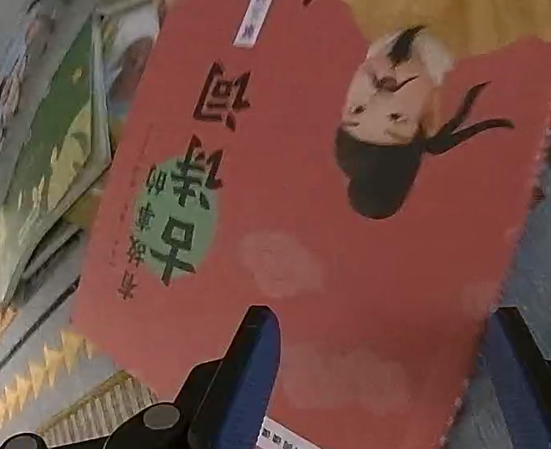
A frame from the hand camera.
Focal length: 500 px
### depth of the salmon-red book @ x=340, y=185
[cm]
15.1

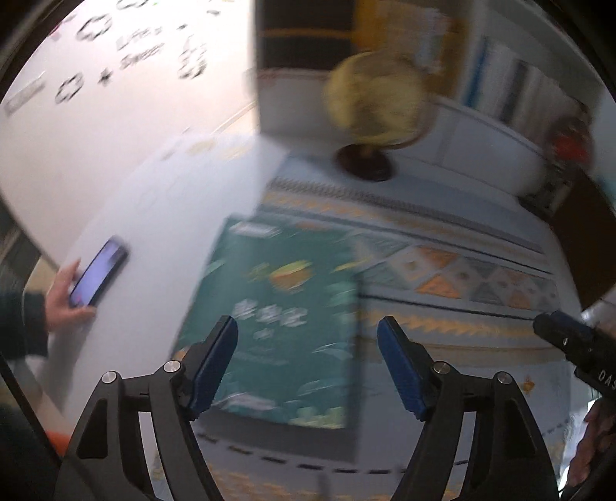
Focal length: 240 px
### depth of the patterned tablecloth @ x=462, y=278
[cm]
32.8

